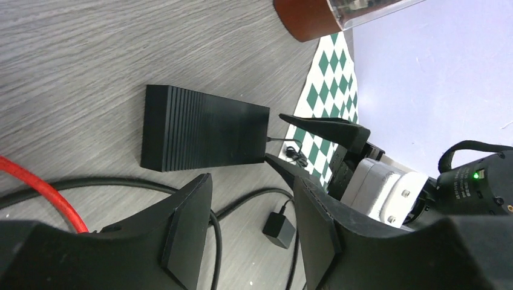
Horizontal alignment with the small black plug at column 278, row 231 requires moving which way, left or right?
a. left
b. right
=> b. right
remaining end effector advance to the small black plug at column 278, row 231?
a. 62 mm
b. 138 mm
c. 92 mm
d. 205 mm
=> a. 62 mm
